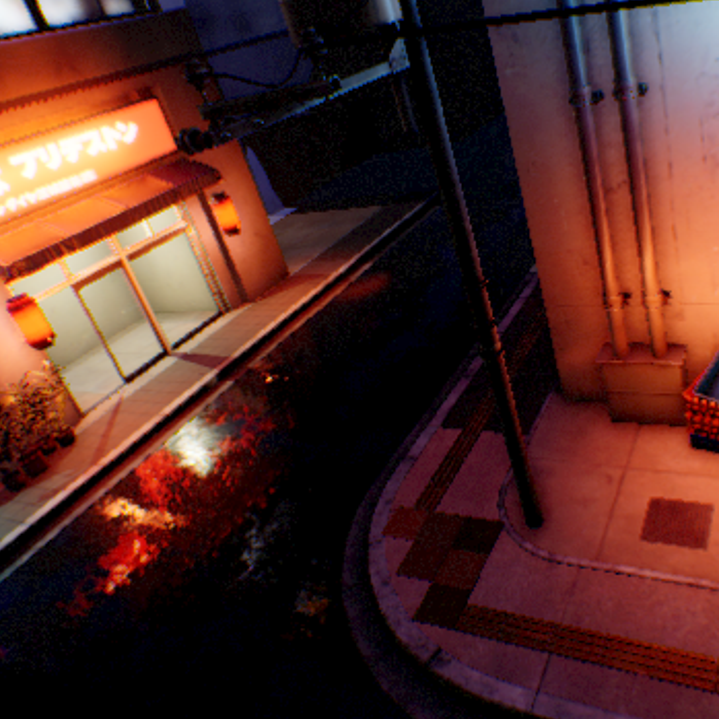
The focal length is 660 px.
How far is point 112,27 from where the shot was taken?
1384 centimetres

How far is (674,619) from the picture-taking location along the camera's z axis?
603 centimetres

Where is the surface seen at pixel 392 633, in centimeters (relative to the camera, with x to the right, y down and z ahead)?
(43, 293, 734)

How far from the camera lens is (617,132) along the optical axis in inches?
275

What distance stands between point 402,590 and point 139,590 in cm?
386

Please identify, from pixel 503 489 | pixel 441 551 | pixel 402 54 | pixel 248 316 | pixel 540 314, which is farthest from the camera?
pixel 248 316

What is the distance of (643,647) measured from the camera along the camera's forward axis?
5.92 m

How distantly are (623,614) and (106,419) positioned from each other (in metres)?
10.7

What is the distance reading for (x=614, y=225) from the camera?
760cm

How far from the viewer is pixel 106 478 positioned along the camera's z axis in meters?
12.3

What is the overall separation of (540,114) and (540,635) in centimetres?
567

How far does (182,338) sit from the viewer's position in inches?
635

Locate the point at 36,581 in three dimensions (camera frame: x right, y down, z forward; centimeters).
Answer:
(-442, 309, 1041)

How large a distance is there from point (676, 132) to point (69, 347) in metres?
14.9

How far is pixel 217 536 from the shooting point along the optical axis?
988 centimetres

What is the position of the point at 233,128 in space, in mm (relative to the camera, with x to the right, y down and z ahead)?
(-674, -1307, 3784)

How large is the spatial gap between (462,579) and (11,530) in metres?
7.61

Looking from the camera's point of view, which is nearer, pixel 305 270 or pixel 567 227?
pixel 567 227

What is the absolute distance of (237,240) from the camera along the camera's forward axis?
54.8 feet

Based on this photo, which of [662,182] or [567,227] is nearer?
[662,182]

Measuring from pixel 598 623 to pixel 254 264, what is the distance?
42.4ft

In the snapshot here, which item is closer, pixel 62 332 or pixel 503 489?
pixel 503 489

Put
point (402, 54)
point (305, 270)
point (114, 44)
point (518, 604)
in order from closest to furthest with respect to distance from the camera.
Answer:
point (402, 54), point (518, 604), point (114, 44), point (305, 270)
